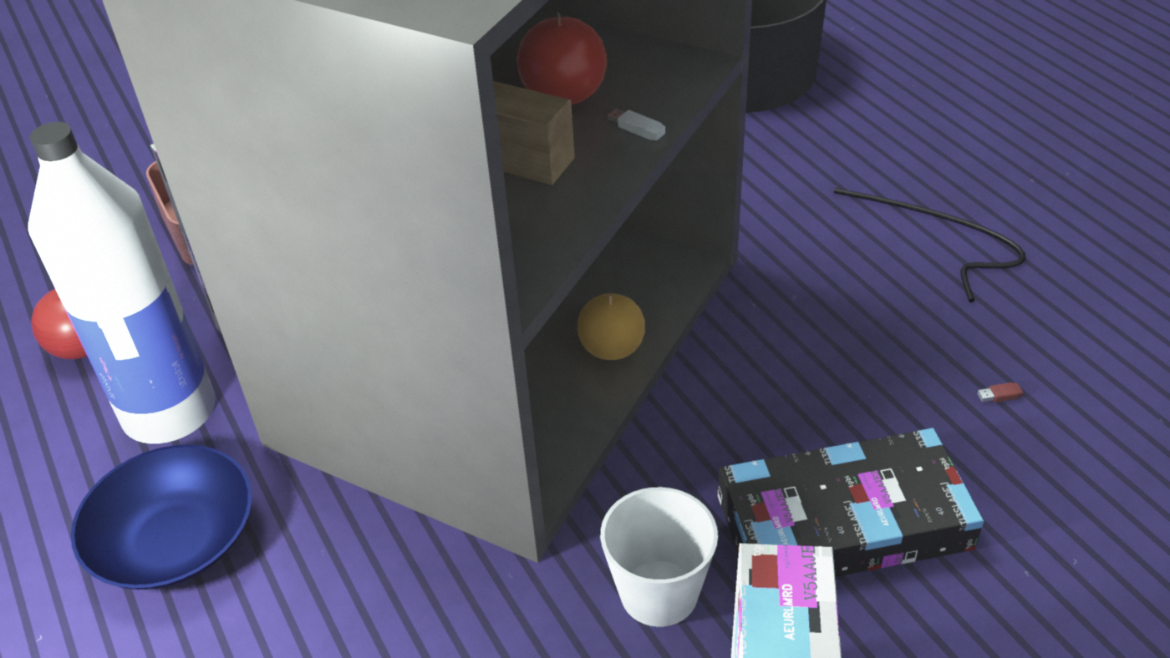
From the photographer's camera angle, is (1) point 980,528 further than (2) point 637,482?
No

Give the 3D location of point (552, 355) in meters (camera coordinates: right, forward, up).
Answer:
(-0.030, 1.135, -0.025)

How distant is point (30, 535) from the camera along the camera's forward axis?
1029mm

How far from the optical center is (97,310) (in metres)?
0.98

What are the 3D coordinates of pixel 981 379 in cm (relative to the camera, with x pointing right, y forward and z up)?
(36.5, 110.8, -4.7)

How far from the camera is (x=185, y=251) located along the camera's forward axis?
126.4 cm

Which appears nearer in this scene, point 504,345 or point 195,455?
point 504,345

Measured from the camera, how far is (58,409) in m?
1.13

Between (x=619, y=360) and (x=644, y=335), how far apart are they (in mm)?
41

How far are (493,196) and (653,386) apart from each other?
436mm

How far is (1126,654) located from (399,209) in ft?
2.06

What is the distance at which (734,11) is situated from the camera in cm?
103.4

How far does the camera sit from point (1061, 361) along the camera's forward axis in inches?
44.07

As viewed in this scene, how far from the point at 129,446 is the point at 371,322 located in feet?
1.18

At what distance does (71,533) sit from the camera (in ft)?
3.23

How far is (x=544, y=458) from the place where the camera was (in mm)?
1045

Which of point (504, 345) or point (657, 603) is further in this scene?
point (657, 603)

